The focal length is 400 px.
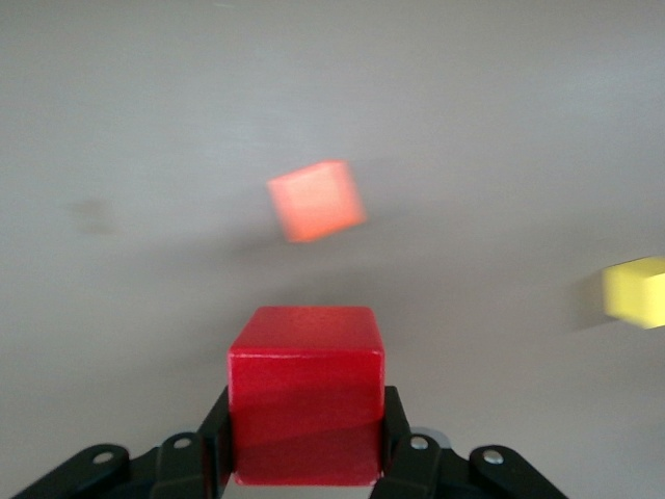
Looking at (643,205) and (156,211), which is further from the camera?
(643,205)

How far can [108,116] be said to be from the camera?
1.016ft

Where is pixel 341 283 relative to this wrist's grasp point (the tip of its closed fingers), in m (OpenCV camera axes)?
(0.015, -0.036, 0.197)

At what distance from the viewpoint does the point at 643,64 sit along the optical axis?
0.37 m

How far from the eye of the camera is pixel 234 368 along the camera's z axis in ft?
0.43

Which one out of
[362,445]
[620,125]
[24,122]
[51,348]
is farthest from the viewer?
[620,125]

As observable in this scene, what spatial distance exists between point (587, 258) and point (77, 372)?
483mm

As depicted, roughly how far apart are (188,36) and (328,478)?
0.32 meters

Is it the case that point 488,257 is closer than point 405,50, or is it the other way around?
point 405,50

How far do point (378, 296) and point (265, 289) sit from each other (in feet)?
0.34

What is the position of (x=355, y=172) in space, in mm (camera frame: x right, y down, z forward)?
(17, -70, 346)

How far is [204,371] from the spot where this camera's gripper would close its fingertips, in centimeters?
22.4

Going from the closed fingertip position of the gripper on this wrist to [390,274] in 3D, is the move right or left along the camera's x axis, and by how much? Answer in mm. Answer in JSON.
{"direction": "right", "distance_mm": 60}

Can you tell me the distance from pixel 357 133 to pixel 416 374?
232mm

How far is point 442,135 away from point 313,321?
253 mm

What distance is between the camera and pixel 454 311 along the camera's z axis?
1.258 feet

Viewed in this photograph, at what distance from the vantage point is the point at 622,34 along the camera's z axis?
1.182 ft

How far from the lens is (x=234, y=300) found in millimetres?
350

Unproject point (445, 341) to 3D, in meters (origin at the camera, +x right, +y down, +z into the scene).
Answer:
(0.105, 0.084, 0.387)

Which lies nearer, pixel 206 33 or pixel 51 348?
pixel 206 33

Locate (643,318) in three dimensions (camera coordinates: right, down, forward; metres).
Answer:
(0.289, 0.061, 0.374)

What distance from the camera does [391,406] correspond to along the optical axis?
0.459 ft

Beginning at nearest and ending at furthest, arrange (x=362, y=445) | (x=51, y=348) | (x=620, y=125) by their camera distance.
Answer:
(x=362, y=445), (x=51, y=348), (x=620, y=125)

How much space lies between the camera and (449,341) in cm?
38.8

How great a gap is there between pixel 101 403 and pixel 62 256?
132 mm

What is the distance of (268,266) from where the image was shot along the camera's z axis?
1.145ft

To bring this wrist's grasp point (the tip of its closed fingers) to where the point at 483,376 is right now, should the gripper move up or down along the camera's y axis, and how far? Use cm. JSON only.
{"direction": "down", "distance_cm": 6.1}
